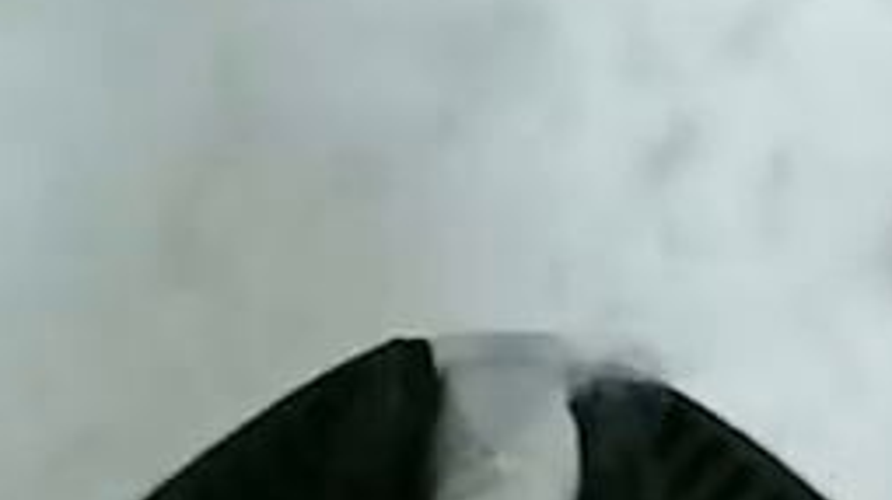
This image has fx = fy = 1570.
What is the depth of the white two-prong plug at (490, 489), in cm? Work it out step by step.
Real size ≈ 1.1 cm
Edge pixels: (436, 487), (576, 494)
Size in the image = √((576 − 436)² + (494 − 487)²) = 140 px
Distance = focal length × real size / size in the image = 1570 × 1.1 / 140 = 12.3 cm
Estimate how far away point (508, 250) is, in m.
0.236
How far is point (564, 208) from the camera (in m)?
0.239
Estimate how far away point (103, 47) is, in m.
0.242
